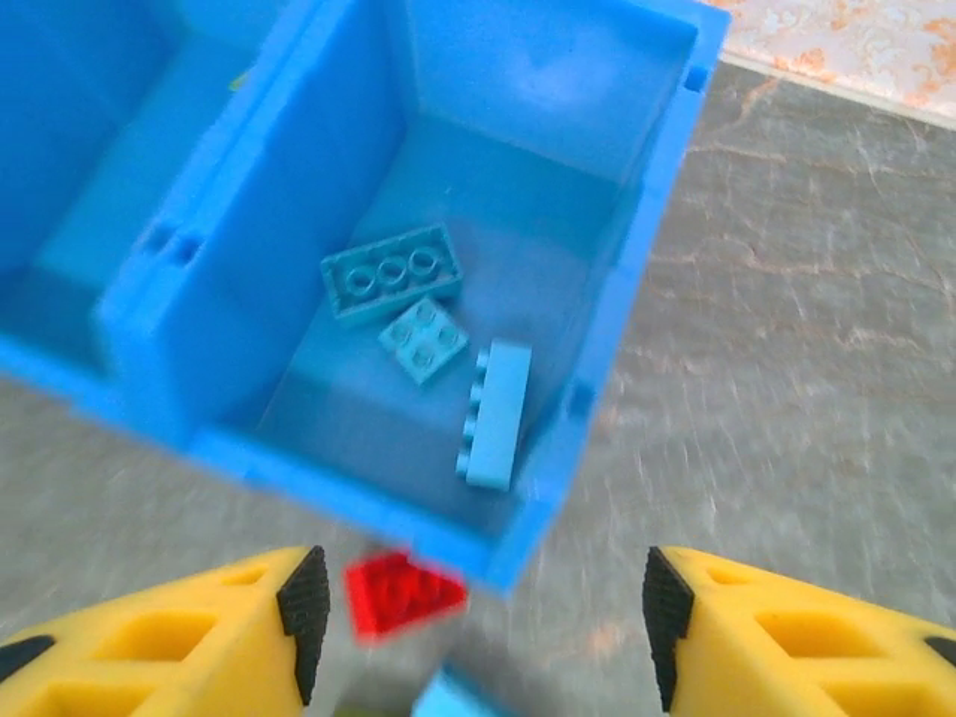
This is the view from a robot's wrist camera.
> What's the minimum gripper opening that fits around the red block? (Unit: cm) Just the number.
4.4
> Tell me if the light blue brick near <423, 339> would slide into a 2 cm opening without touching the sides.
no
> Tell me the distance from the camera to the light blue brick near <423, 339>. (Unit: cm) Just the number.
28.2
